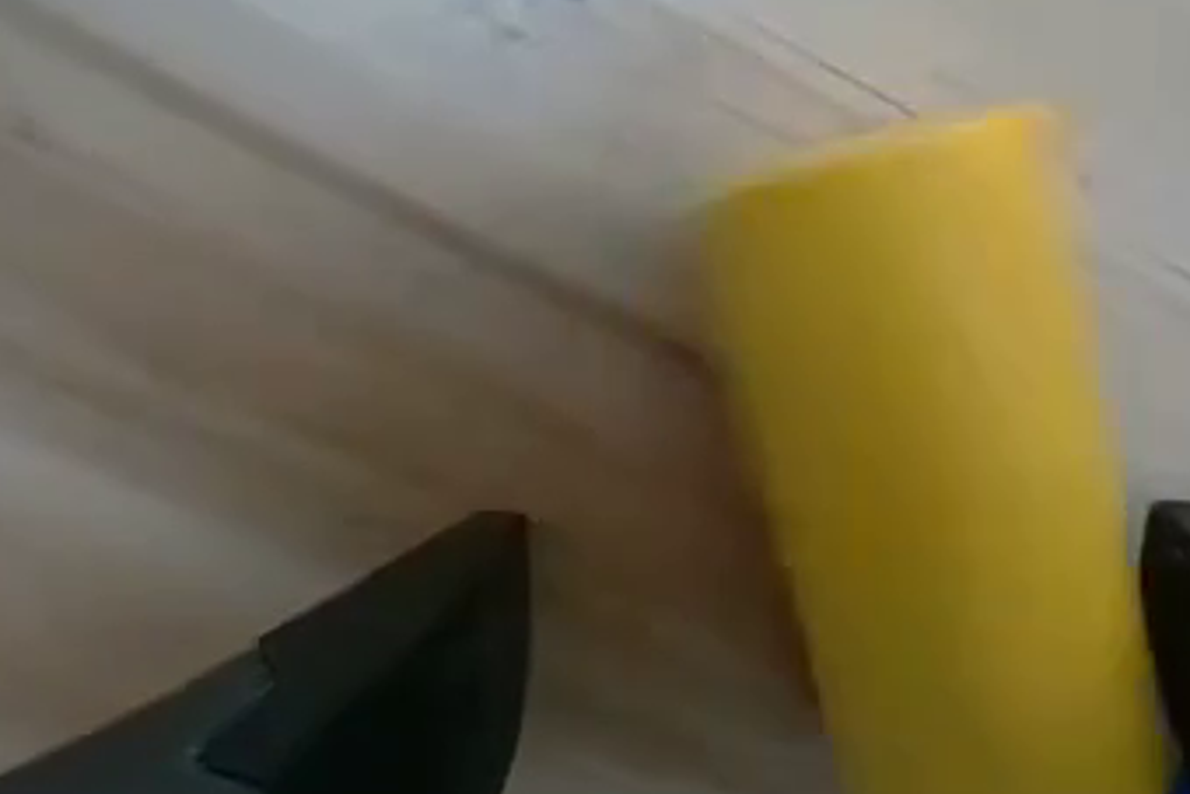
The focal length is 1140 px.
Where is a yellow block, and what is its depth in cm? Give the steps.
Location: (946, 484)
Edge pixels: (773, 539), (1121, 480)
Size in pixels = sqrt((1121 - 773)^2 + (539 - 480)^2) = 353 px
Physical size: about 3.0 cm
Depth = focal length * physical size / size in pixels = 1140 * 3.0 / 353 = 9.7 cm
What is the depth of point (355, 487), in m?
0.109
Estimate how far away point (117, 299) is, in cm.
10.2
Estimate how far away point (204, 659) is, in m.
0.109
